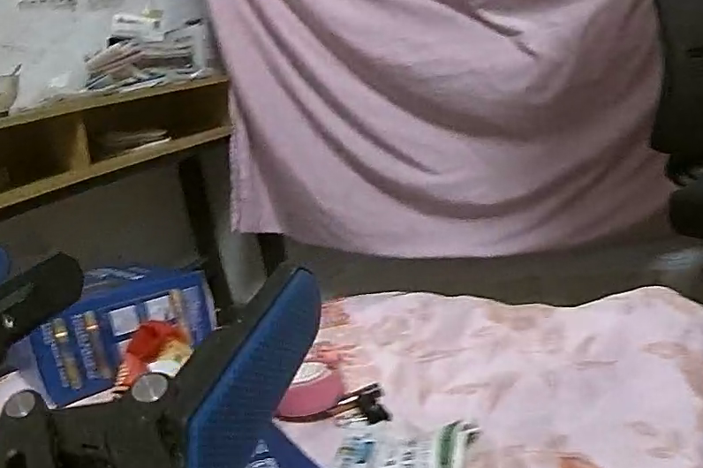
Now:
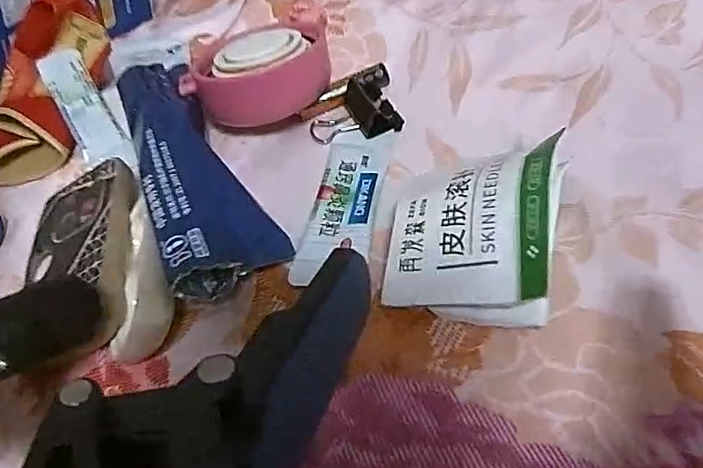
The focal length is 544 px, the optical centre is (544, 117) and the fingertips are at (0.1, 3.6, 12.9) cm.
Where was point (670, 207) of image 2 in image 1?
[537, 447]
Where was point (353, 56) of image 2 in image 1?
[359, 379]
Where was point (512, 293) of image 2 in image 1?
out of view
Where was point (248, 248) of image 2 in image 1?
out of view
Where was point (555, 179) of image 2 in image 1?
[459, 435]
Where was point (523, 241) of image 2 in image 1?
[440, 463]
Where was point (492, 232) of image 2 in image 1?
[426, 461]
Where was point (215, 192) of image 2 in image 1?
[279, 443]
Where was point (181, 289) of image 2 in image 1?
out of view
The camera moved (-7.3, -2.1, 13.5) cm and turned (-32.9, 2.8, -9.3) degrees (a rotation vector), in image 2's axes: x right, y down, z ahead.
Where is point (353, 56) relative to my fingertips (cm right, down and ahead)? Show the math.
In image 1: (359, 379)
Lens distortion: too large to triangulate
Estimated depth ≈ 22.6 cm
Right of the camera ≈ -8.3 cm
Down from the camera ≈ -2.6 cm
Offset = (right, down, depth) - fingertips = (-8.3, -2.6, 22.6) - (0.1, 3.6, 12.9) = (-8.4, -6.2, 9.7) cm
Would the fingertips close on that exact spot? no
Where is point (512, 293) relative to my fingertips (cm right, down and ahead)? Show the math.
In image 1: out of view, so can't triangulate
Estimated depth ≈ 13.2 cm
Right of the camera = (x - centre x) × depth / focal length = (512 - 544) × 13.2 / 544 = -0.8 cm
Down from the camera = (y - centre y) × depth / focal length = (293 - 117) × 13.2 / 544 = 4.3 cm
Offset = (right, down, depth) - fingertips = (-0.8, 4.3, 13.2) - (0.1, 3.6, 12.9) = (-0.9, 0.7, 0.3) cm
Would the fingertips close on that exact spot? yes
